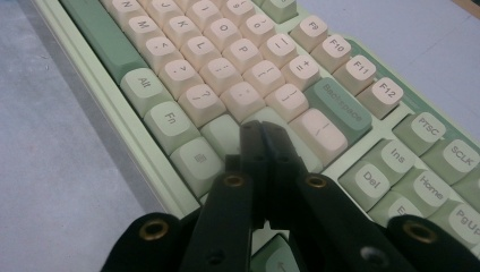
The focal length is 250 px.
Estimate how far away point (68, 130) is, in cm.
12.8
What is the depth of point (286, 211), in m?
0.078
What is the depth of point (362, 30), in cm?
22.4
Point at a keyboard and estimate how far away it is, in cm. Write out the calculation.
Pixel: (226, 74)
Endpoints: (89, 89), (474, 141)
Span in pixels = √((474 − 89)² + (141 − 89)²) = 388 px
True span ≈ 20.8 cm
Distance from the camera = focal length × true span ÷ span in pixels = 250 × 20.8 ÷ 388 = 13.4 cm
